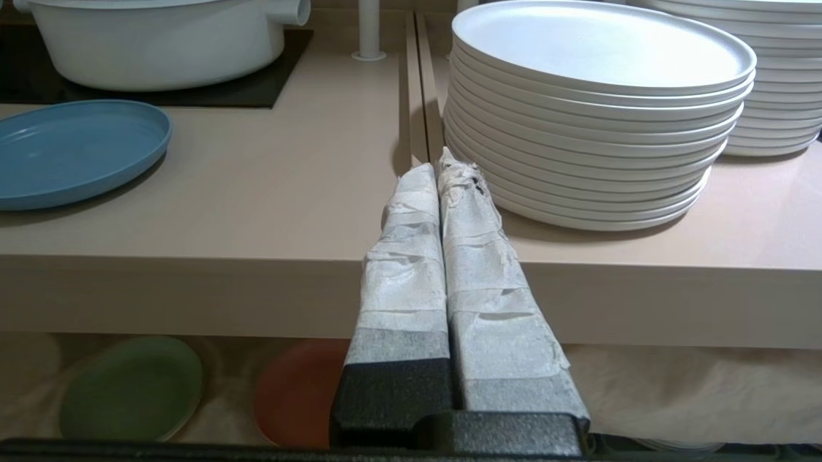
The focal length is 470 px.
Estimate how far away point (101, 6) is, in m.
0.497
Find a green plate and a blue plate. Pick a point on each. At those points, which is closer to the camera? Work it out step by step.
Green plate: at (131, 400), depth ≈ 68.0 cm
Blue plate: at (43, 159), depth ≈ 42.6 cm
Comparison: 42.6 < 68.0
Closer: blue plate
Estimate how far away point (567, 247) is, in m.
0.340
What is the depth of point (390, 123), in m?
0.506
